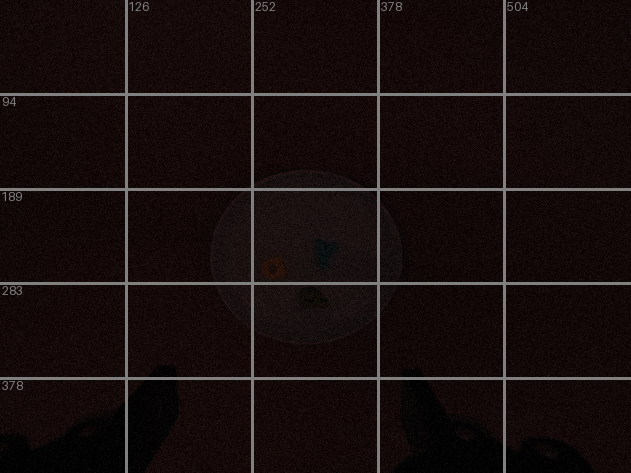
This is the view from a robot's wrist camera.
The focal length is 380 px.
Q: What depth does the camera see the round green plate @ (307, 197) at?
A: around 38.6 cm
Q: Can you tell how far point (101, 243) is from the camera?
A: around 40.9 cm
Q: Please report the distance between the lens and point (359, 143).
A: around 37.5 cm
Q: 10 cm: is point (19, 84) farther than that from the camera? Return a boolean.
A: true
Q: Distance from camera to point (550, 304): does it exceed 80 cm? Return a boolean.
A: false
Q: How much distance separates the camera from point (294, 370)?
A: around 47.3 cm
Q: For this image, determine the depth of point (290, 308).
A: around 43.3 cm
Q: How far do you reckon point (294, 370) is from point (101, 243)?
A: around 26.6 cm
